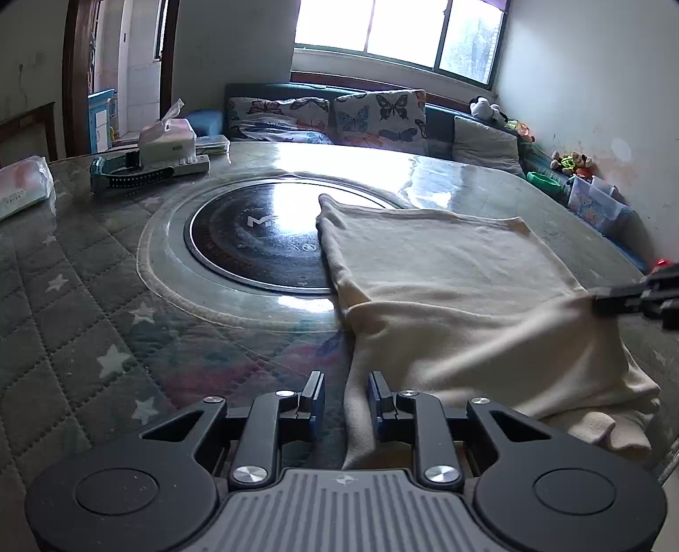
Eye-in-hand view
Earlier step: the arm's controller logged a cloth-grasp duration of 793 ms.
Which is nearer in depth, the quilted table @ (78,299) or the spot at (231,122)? quilted table @ (78,299)
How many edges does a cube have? Twelve edges
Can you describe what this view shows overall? A beige piece of cloth lies partly folded on a table with a grey, star-patterned quilted cover, with black gripper jaws in the foreground. A dark round panel is set in the table beyond the cloth. In the background there is a sofa with butterfly-print cushions under a bright window.
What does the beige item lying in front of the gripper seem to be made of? Soft fabric
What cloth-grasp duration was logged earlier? The logged cloth-grasp duration was 793 ms.
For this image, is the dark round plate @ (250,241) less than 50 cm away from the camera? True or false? True.
